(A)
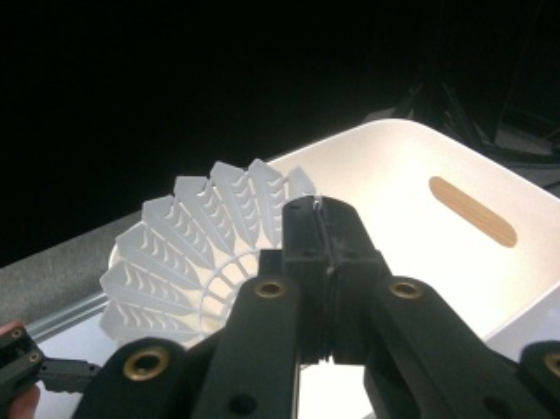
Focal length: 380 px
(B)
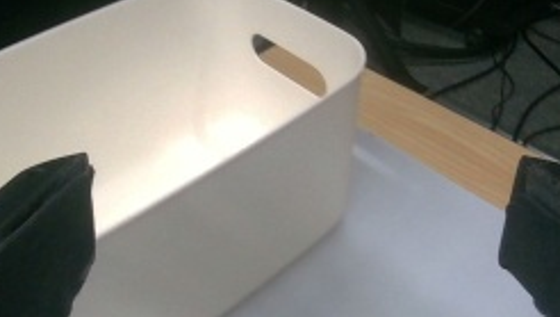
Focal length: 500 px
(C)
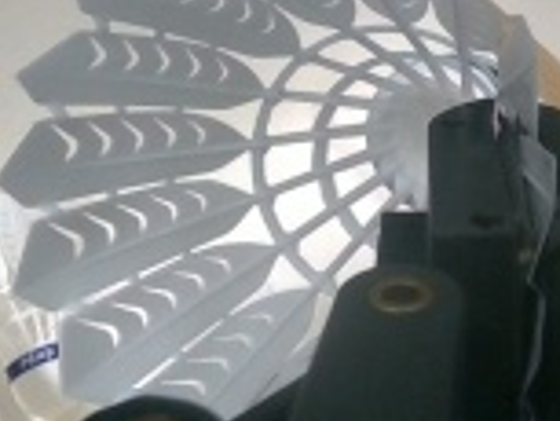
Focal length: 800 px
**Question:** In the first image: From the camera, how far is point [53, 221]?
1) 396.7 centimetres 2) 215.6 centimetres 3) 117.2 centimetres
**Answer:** 3

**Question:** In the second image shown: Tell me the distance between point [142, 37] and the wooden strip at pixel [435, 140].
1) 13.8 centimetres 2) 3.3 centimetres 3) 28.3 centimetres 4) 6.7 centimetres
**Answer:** 3

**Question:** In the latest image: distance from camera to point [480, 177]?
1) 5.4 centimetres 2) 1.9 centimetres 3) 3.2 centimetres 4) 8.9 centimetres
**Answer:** 4

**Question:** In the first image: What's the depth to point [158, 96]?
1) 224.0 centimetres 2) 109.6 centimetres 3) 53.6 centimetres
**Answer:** 2

